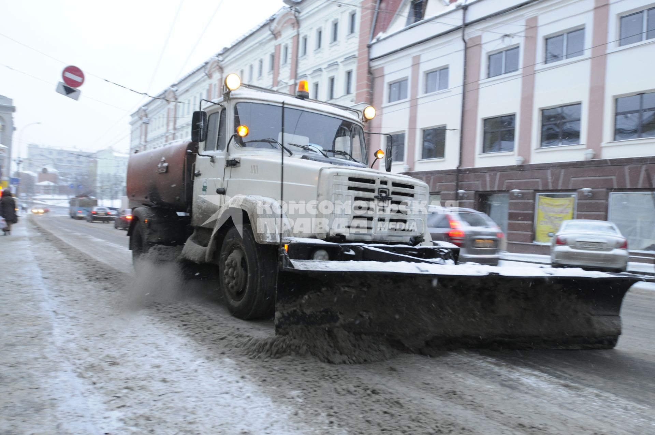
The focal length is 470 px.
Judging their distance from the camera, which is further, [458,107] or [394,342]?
[458,107]

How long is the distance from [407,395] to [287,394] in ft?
2.57

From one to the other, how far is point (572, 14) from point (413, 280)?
17.2 meters

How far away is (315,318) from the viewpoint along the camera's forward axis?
379 cm

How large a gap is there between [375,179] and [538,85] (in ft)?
51.1

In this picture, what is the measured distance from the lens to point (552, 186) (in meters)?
17.1

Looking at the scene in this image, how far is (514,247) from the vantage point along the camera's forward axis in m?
18.4

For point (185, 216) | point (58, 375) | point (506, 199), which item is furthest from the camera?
point (506, 199)

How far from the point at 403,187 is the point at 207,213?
8.45 feet

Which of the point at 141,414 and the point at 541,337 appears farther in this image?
the point at 541,337

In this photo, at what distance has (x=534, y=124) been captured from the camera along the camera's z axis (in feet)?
58.4

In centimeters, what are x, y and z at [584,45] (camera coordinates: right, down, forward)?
(896, -599, 1648)

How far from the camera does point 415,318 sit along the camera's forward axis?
157 inches

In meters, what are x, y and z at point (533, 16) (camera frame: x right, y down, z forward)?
(7.81, -7.61, 17.94)

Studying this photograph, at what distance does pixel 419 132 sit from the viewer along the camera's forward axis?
2255cm

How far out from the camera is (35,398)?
9.34 ft

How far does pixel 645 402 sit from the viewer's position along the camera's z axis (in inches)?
123

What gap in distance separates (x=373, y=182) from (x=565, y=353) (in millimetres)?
2378

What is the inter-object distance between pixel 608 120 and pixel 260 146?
14595 millimetres

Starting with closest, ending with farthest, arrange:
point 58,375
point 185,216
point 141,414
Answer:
point 141,414
point 58,375
point 185,216

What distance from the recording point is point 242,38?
3647 centimetres

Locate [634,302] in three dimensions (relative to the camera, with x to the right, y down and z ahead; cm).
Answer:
(503, 140, 777)
